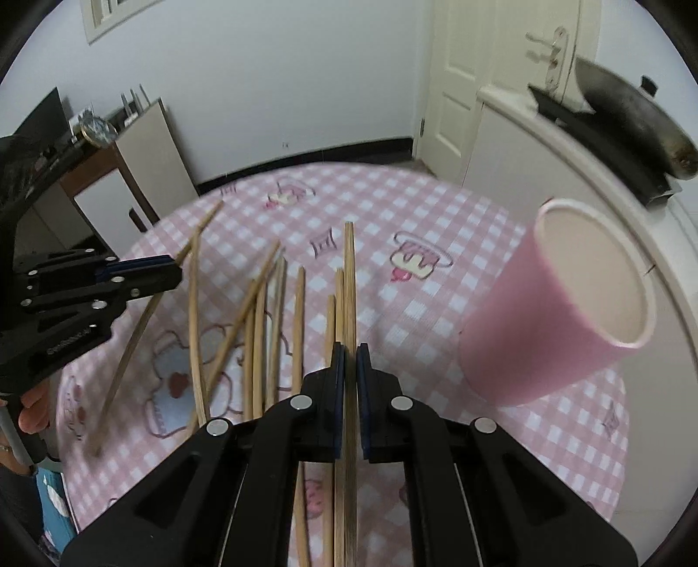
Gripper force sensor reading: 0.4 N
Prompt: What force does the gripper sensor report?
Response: The gripper force sensor reports 0.4 N.

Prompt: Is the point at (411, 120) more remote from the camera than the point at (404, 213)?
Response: Yes

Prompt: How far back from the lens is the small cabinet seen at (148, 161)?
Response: About 0.770 m

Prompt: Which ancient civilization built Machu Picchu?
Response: The Inca.

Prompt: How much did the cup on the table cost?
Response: Can't tell from the photo.

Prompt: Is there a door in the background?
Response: Yes, there is a pale door with a handle in the background.

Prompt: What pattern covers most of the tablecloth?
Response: The tablecloth has a pink and white checked pattern with cartoon drawings on it.

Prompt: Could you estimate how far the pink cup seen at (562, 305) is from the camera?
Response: About 0.071 m

